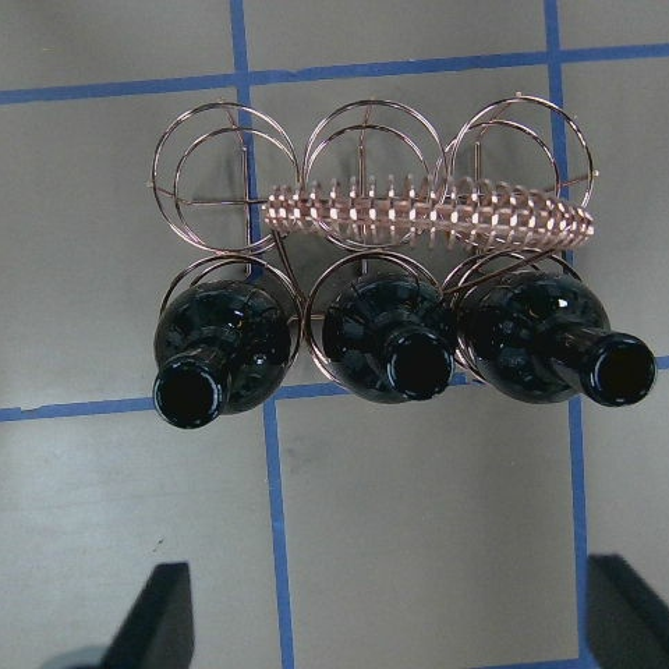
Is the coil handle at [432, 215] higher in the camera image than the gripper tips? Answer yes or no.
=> Yes.
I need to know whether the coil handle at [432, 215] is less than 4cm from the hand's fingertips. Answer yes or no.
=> No.
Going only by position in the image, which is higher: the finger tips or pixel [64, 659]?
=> The finger tips.
